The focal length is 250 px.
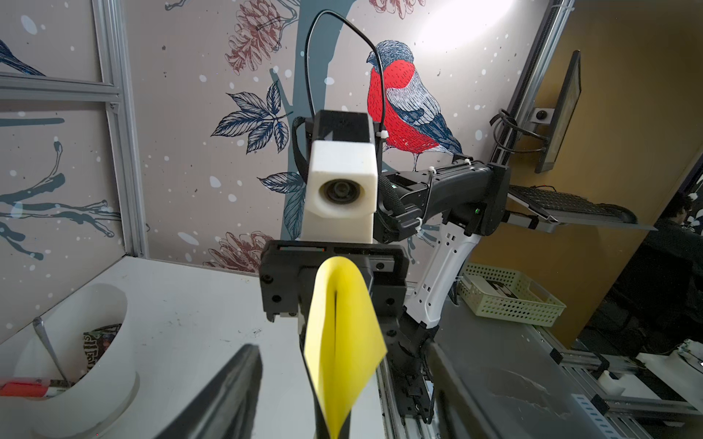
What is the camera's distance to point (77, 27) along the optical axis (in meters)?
0.52

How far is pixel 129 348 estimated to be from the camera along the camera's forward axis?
1.240 feet

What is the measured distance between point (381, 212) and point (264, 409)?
0.685 ft

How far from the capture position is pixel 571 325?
1.10m

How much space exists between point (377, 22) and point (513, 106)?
0.42 meters

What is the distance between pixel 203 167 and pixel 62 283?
1.309 feet

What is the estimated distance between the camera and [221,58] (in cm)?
60.7

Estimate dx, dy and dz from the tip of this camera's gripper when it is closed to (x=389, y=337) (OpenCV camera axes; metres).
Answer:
(0.032, 0.036, 0.090)

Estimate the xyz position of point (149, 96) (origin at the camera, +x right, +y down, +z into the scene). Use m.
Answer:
(-0.506, -0.284, 0.629)

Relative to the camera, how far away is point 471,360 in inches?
24.71

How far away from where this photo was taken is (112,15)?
1.800ft

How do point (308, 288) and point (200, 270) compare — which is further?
point (200, 270)

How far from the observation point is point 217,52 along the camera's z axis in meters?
0.60

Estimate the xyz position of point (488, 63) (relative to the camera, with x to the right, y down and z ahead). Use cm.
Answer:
(37.1, -37.0, 64.5)

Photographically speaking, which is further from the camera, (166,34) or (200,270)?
(200,270)

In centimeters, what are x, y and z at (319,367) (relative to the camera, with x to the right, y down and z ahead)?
(-1.1, 6.0, 10.3)

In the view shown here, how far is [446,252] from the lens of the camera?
47.1 cm

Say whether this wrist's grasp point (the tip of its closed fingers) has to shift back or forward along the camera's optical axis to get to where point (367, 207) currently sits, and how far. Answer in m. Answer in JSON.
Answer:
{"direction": "forward", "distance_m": 0.039}

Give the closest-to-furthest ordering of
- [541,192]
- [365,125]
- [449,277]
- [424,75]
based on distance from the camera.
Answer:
[365,125] → [449,277] → [424,75] → [541,192]

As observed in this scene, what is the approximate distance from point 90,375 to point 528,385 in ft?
2.75

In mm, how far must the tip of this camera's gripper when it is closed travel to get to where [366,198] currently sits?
68

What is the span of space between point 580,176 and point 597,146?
0.311ft

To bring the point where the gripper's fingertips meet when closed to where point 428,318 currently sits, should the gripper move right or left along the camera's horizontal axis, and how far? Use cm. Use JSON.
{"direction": "right", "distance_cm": 16.0}

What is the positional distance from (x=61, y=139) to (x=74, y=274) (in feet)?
0.99

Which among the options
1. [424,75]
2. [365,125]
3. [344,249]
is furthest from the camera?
[424,75]

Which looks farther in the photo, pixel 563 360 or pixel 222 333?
pixel 563 360

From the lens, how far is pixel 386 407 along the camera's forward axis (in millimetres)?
488
